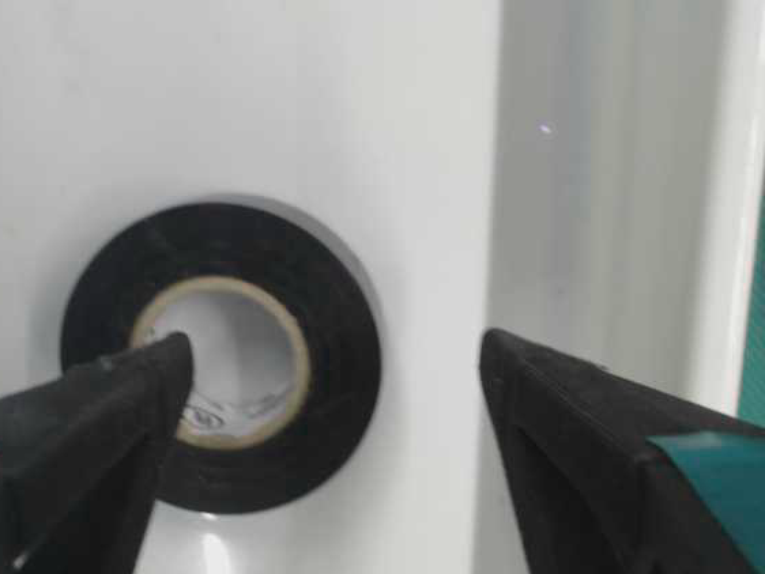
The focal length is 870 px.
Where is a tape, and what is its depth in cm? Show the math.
Pixel: (249, 452)
Edges: (136, 223), (323, 480)
Apparent size = √((323 - 136)² + (480 - 223)²) = 318 px
Actual size ≈ 6.4 cm
Distance from the camera = focal length × actual size / apparent size = 870 × 6.4 / 318 = 17.5 cm
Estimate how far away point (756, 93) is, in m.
0.131
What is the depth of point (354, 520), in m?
0.197
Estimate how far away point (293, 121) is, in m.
0.180
